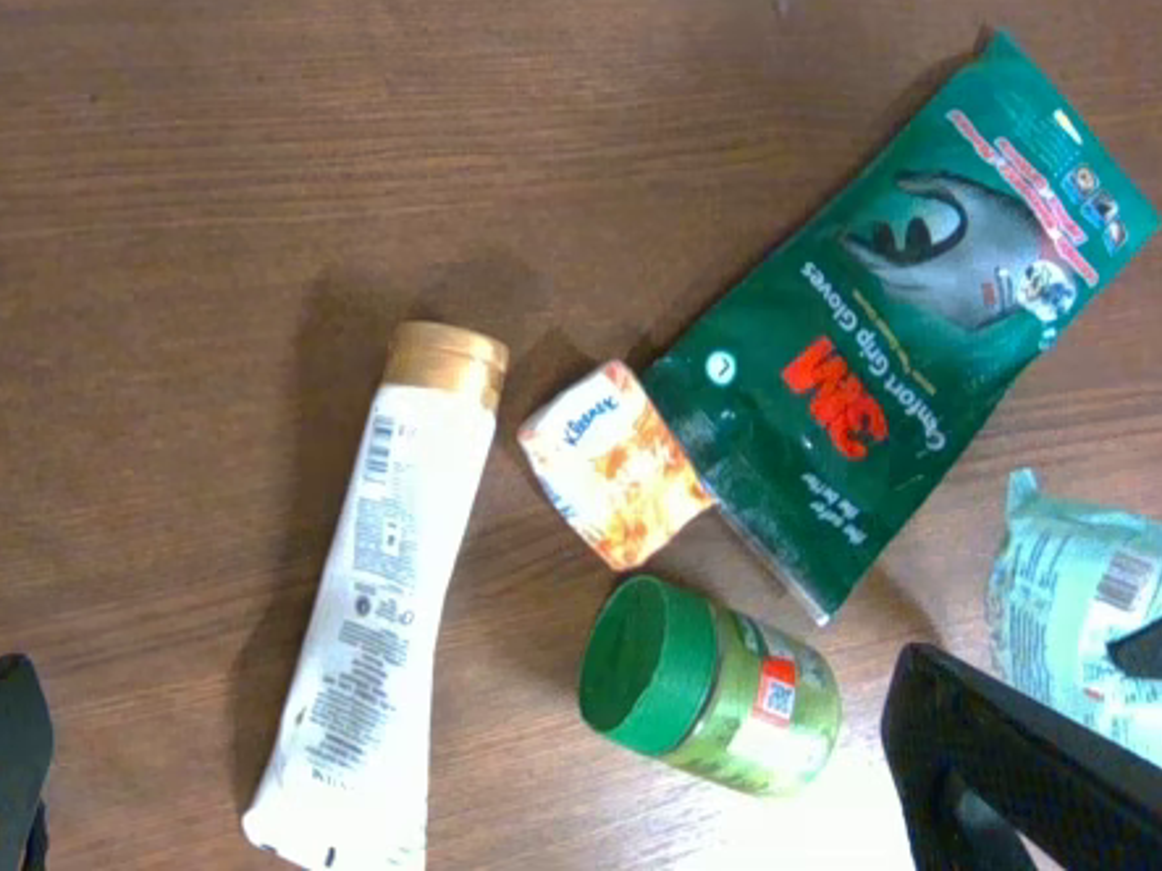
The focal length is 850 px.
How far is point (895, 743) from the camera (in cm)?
9.5
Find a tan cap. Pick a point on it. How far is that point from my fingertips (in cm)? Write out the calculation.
Where the fingertips would meet: pixel (462, 702), depth ≈ 9.5 cm
Tan cap: pixel (444, 358), depth ≈ 32.2 cm
Ahead = object depth - fingertip depth = 32.2 - 9.5 = 22.7 cm
Right of the fingertips ≈ -0.9 cm
Down from the fingertips ≈ -5.0 cm
Distance = sqrt(ahead^2 + right^2 + down^2) = sqrt(22.7^2 + (-0.9)^2 + (-5.0)^2) = 23.3 cm
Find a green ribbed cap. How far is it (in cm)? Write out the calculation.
Position in the image: (646, 670)
Edge pixels: (623, 743), (675, 589)
Size in the image = sqrt((675 - 623)^2 + (743 - 589)^2) = 163 px
True size ≈ 6.1 cm
Distance = focal length * true size / size in the image = 850 * 6.1 / 163 = 31.8 cm
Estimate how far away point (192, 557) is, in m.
0.336
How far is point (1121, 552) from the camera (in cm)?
32.5
